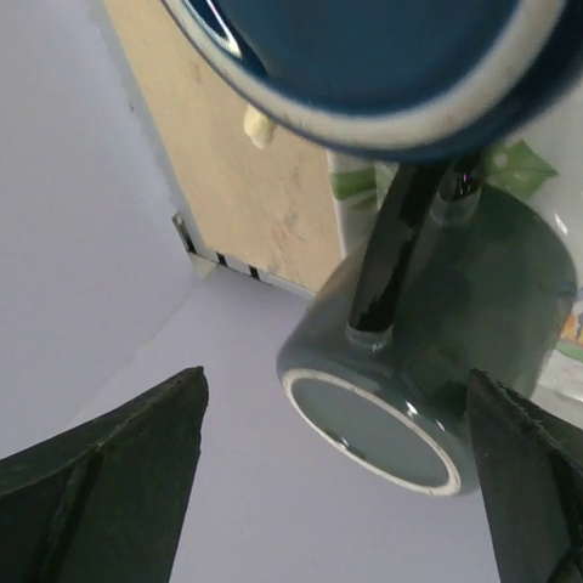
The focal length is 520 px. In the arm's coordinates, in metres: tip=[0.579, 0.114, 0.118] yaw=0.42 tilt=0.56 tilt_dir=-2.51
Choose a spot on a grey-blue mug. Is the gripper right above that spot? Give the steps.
Grey-blue mug: at (451, 328)
Where the gripper would land: (350, 362)
Error right in the image: about 0.020 m
Error up in the image: about 0.001 m
Image right, in the arm's axes = (cos(yaw), sin(yaw)) = (cos(0.42), sin(0.42)) = (0.913, 0.408)
Image up, in the arm's axes = (-sin(yaw), cos(yaw)) = (-0.408, 0.913)
Move = error right * image right + error up * image up = 0.020 * (0.913, 0.408) + 0.001 * (-0.408, 0.913) = (0.018, 0.009) m
Target = tip + move = (0.579, 0.114) + (0.018, 0.009) = (0.597, 0.123) m
Distance to move = sqrt(0.018^2 + 0.009^2) = 0.02012 m
Lined up (within 0.02 m)? 0.02012 >= 0.02, so no
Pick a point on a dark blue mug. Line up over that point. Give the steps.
Dark blue mug: at (389, 62)
Where the gripper would land: (350, 362)
Error right in the image: about 0.006 m
Error up in the image: about 0.094 m
Image right, in the arm's axes = (cos(yaw), sin(yaw)) = (cos(0.42), sin(0.42)) = (0.913, 0.408)
Image up, in the arm's axes = (-sin(yaw), cos(yaw)) = (-0.408, 0.913)
Move = error right * image right + error up * image up = 0.006 * (0.913, 0.408) + 0.094 * (-0.408, 0.913) = (-0.033, 0.088) m
Target = tip + move = (0.579, 0.114) + (-0.033, 0.088) = (0.546, 0.202) m
Distance to move = sqrt((-0.033)^2 + 0.088^2) = 0.094 m
Already lined up (within 0.02 m)? 0.094 >= 0.02, so no
